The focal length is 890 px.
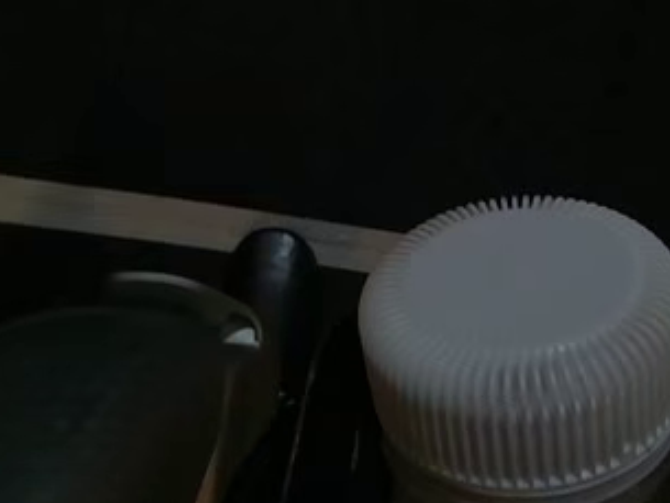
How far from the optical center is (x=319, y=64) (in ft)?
2.058

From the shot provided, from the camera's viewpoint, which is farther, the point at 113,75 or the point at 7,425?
the point at 113,75

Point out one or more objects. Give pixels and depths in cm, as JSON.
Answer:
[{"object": "white-capped bottle", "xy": [521, 361], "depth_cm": 6.6}]

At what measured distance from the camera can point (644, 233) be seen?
0.252 feet

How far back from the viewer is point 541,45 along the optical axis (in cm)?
62.4

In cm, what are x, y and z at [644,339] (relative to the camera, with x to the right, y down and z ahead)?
(2.4, 0.7, 6.6)

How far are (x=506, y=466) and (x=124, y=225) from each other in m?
0.581

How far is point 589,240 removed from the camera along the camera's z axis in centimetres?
7.6

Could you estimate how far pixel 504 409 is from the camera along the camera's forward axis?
0.217 feet

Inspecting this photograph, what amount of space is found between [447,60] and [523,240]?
22.39 inches

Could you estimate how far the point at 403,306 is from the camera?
7.4 centimetres

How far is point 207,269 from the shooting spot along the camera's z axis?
62.5 centimetres

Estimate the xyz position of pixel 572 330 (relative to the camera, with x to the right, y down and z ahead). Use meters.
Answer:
(0.018, 0.006, 0.067)

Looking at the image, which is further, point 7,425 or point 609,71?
point 609,71

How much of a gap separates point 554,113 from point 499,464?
59.0cm

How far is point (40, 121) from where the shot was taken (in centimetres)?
62.7

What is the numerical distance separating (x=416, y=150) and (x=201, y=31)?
0.566 feet
